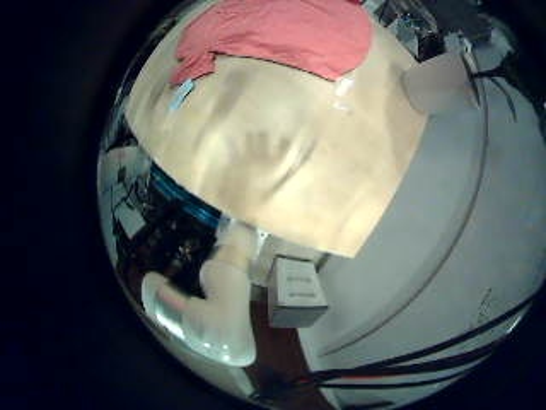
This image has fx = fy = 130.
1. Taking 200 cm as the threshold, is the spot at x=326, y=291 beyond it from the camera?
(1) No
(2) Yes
1
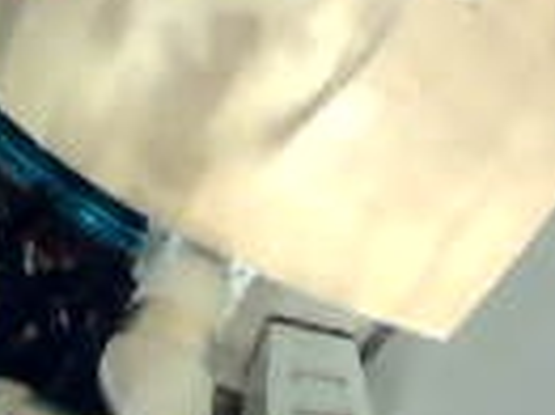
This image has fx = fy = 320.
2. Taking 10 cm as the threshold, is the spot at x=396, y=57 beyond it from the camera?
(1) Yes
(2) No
1
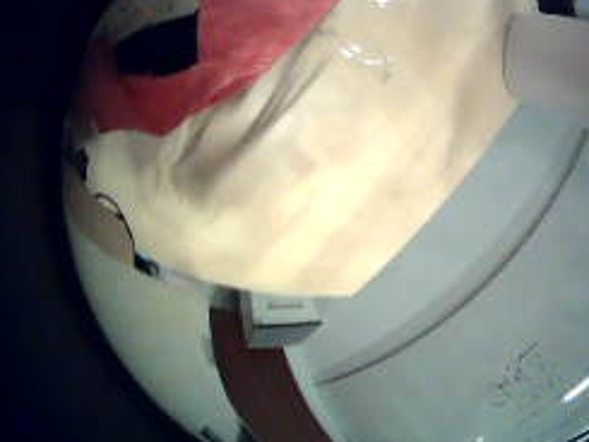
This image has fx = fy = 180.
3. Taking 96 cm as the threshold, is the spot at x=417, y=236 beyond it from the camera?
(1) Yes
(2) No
2
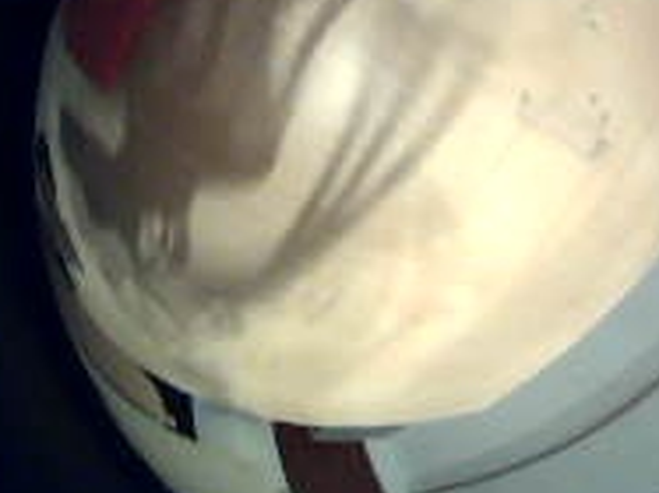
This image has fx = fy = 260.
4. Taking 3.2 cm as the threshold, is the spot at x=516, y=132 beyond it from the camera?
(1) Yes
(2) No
1
